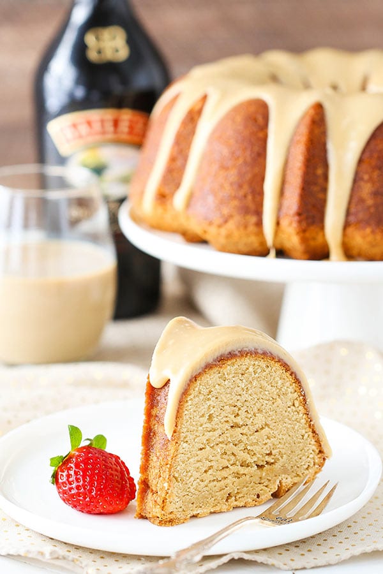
[request] Estimate how far the gold emblem on bottle @ (106, 44) lies from the bottle label @ (101, 144) in the physical scene. Tell me briefly.
[reply] Around 6.9 centimetres.
[request] Planning a pinch grasp on the gold emblem on bottle @ (106, 44): how wide is it? Tell me briefly.
[reply] Something like 3.0 centimetres.
[request] How broad is the bundt cake @ (224, 424)? Tell me briefly.
[reply] Roughly 8.7 centimetres.
[request] Need to know the nearer one: the gold emblem on bottle @ (106, 44) or the red strawberry @ (92, 476). Tell me briefly.
[reply] The red strawberry.
[request] How wide should I open the fingers to get around the bottle label @ (101, 144)? Tell me briefly.
[reply] Best guess: 6.4 centimetres.
[request] camera to the bundt cake @ (224, 424) distance pls
Tell me briefly.
[reply] I'd say 61.9 centimetres.
[request] Planning a pinch grasp on the red strawberry @ (92, 476): how wide is it? Tell me briefly.
[reply] Looks like 3.5 centimetres.
